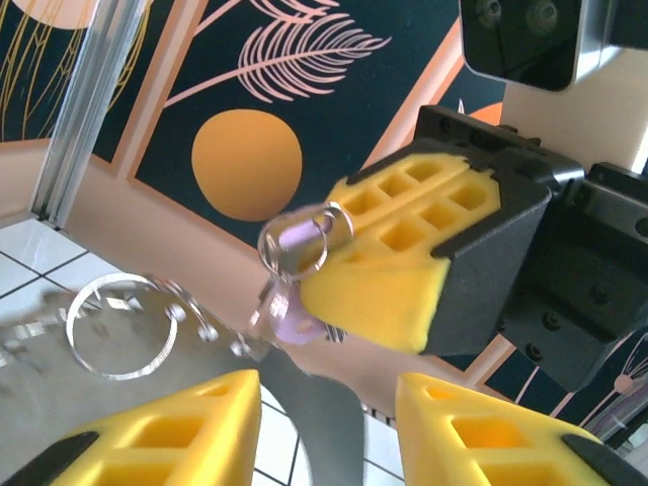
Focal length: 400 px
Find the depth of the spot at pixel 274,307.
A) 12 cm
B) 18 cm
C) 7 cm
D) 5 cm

A

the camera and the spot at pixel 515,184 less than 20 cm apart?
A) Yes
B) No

A

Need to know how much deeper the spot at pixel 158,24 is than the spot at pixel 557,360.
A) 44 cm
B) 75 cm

A

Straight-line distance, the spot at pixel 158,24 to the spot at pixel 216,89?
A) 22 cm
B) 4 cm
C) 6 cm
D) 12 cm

D

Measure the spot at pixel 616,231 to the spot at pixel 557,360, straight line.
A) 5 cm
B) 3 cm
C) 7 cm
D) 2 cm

A

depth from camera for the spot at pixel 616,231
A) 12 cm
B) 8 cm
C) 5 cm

A

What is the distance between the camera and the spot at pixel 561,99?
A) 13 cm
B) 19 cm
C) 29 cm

A

